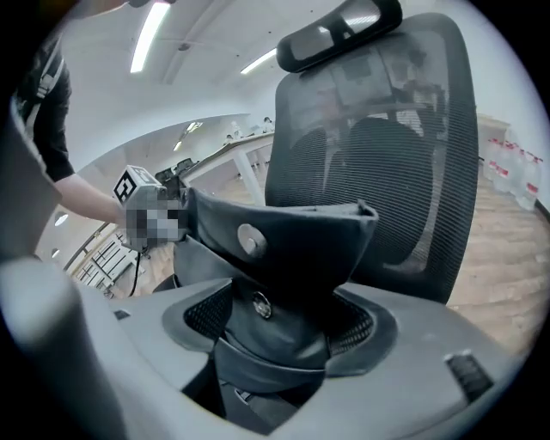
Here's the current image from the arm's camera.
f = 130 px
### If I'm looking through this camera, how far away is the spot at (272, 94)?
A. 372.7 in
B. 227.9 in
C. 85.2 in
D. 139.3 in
D. 139.3 in

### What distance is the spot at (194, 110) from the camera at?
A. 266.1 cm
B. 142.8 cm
A. 266.1 cm

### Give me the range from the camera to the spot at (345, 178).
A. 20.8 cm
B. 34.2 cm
A. 20.8 cm

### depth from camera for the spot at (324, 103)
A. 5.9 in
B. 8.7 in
B. 8.7 in

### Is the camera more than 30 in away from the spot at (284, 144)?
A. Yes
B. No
B. No

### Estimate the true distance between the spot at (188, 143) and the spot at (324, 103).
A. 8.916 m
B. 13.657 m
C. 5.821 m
A. 8.916 m

